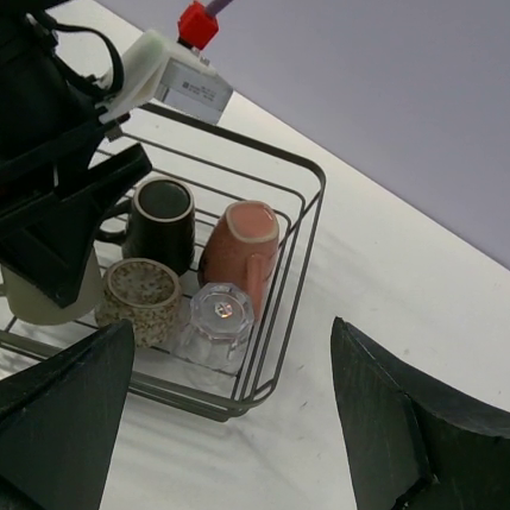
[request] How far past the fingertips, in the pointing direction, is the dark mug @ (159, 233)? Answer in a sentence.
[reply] Ignoring sideways offset, the dark mug @ (159, 233) is ahead of the fingertips along the gripper's pointing direction by 19.0 centimetres.
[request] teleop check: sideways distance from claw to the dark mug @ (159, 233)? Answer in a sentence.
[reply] Laterally, the dark mug @ (159, 233) lies away from the gripper tips by 6.9 centimetres left.
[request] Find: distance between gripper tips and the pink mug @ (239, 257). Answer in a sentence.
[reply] Measured at the fingertips, my distance to the pink mug @ (239, 257) is 23.5 centimetres.
